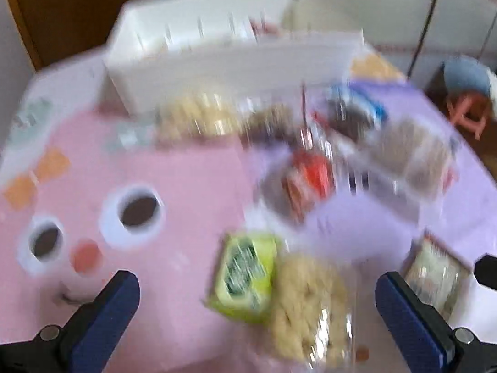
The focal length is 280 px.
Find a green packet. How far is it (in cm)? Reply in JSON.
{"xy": [241, 287], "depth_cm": 20.0}
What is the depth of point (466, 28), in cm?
109.3
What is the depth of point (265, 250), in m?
0.22
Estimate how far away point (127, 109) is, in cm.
32.1
